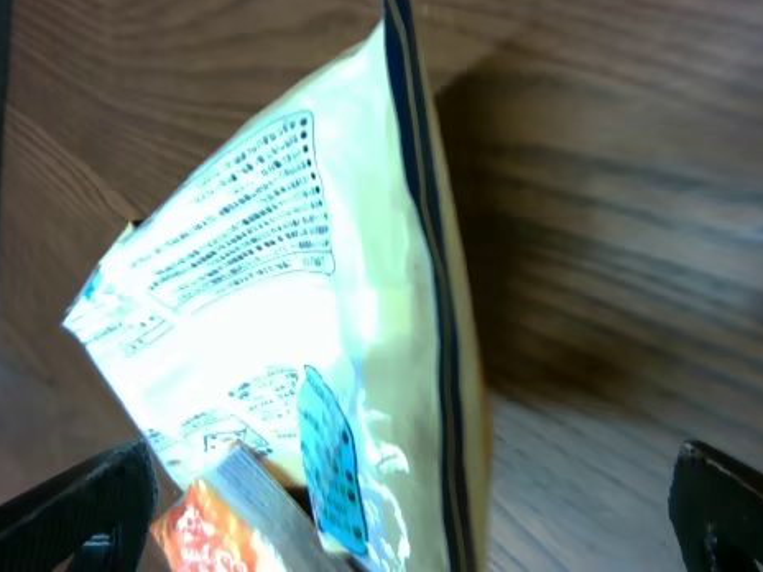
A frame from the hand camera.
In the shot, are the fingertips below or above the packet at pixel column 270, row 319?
Below
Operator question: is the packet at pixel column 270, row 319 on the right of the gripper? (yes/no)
No
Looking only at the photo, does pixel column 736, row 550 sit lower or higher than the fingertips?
Lower
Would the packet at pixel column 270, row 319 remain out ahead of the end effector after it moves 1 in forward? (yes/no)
Yes
